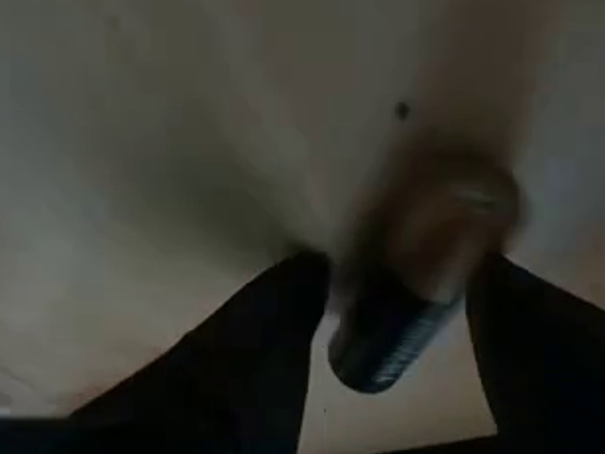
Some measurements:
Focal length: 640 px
[request] Let's figure out how wide the copper-and-black battery is.
[reply] It's about 17 mm across.
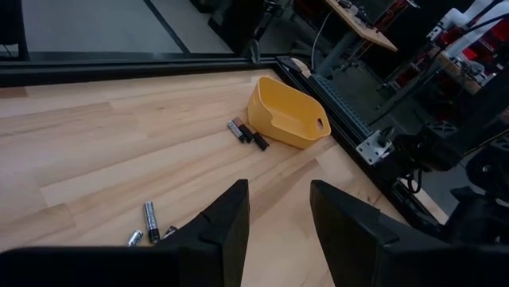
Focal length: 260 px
[request] Let's figure out how wide the orange bin is.
[reply] It's about 159 mm across.
